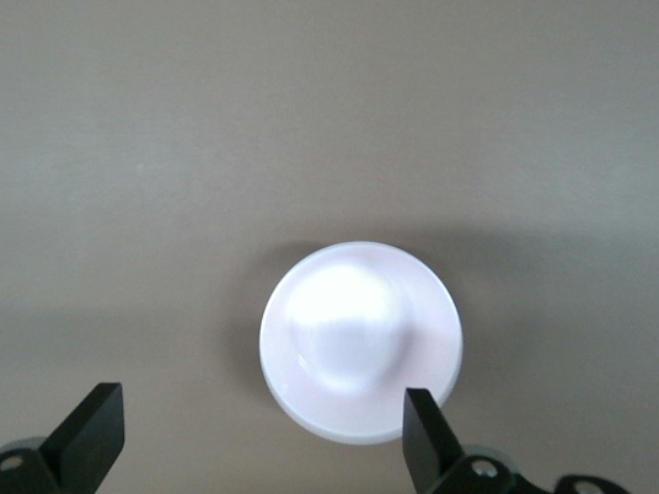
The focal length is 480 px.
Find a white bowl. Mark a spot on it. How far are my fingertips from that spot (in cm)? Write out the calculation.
Where the fingertips would meet: at (264, 415), depth ≈ 16.4 cm
White bowl: at (359, 327), depth ≈ 31.3 cm
Forward = object depth - fingertip depth = 31.3 - 16.4 = 14.9 cm
Right of the fingertips ≈ 5.3 cm
Down from the fingertips ≈ -0.2 cm
Total distance = √(forward² + right² + down²) = √(14.9² + 5.3² + (-0.2)²) = 15.8 cm
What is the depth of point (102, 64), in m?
0.317
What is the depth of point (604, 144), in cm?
31.7
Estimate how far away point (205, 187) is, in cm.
31.9
